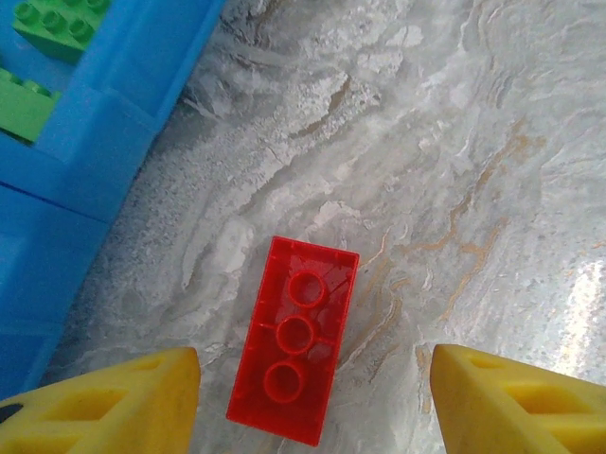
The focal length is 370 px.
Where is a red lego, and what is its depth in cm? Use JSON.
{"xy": [285, 375], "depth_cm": 12.8}
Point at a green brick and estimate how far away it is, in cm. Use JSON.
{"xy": [60, 27], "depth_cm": 17.0}
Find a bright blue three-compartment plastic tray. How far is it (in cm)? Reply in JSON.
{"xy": [63, 183], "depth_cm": 11.7}
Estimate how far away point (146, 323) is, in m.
0.157
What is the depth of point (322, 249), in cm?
13.1
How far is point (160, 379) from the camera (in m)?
0.073
